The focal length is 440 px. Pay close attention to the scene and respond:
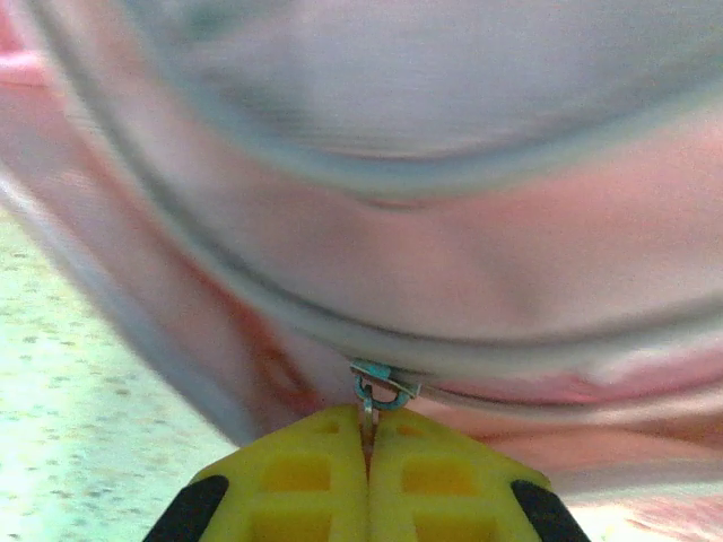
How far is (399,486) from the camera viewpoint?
63 millimetres

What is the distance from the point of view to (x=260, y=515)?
5.8 centimetres

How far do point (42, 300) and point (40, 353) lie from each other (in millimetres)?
20

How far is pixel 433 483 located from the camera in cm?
7.2

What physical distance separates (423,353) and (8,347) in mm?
156

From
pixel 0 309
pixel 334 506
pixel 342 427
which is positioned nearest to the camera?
pixel 334 506

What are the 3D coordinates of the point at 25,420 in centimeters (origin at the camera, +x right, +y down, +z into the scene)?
(-12.4, 5.6, 16.1)

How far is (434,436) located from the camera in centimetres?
7.6

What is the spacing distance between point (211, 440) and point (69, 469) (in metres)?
0.054

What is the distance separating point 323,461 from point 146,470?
12.7 centimetres

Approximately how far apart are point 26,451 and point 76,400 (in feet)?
0.088

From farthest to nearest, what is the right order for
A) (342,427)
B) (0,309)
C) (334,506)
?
(0,309) > (342,427) > (334,506)

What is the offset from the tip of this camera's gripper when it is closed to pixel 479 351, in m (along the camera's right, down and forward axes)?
(0.025, -0.016, 0.004)

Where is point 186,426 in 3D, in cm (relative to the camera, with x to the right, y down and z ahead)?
(-6.5, 5.8, 16.3)

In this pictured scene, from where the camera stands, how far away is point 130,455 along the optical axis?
0.163 m

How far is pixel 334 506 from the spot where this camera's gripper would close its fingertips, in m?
0.036

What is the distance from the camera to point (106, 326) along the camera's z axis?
0.160 m

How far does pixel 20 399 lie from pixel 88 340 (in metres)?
0.033

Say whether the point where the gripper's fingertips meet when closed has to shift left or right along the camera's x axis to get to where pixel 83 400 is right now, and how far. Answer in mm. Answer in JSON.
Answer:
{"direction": "left", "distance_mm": 104}

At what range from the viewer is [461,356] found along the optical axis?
3.84 inches

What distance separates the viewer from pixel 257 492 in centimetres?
6.0

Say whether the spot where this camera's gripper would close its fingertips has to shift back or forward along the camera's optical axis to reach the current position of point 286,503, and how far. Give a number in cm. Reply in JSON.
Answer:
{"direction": "back", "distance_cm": 3.5}

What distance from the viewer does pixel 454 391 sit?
103 mm

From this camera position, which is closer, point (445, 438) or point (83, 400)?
point (445, 438)

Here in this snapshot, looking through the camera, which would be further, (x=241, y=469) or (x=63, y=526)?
(x=63, y=526)

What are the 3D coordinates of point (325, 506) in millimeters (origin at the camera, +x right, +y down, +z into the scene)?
(-5, 31, 58)
